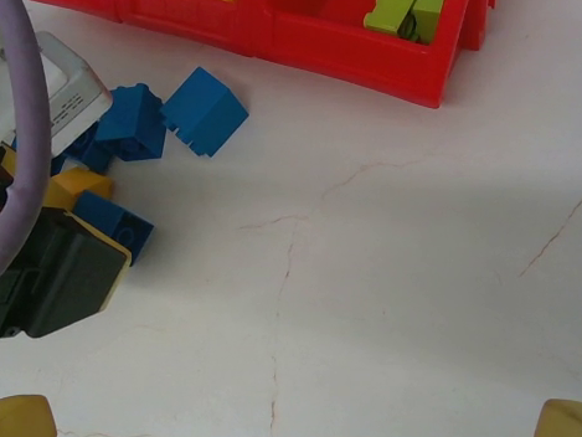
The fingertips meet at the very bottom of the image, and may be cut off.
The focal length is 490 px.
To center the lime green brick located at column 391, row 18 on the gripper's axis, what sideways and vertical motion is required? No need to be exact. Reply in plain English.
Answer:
Aligning the claw with the lime green brick located at column 391, row 18 in the tool frame takes 5 centimetres to the right and 6 centimetres up.
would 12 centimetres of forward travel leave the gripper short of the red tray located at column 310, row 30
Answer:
yes
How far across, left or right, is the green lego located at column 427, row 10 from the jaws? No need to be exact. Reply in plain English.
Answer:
From here, 7 centimetres to the right.
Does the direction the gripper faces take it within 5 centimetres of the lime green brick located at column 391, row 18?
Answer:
no
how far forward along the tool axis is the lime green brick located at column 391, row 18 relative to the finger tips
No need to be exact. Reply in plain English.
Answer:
About 23 centimetres.
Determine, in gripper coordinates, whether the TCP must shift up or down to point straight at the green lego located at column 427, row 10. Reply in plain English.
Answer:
To aim directly at the green lego located at column 427, row 10, the end effector must shift, in its own frame, up.
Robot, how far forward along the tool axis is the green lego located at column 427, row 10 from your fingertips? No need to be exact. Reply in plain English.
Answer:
Around 22 centimetres to go.
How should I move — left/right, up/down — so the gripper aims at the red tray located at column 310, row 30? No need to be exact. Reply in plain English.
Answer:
Translate 1 centimetre to the right and 6 centimetres up.
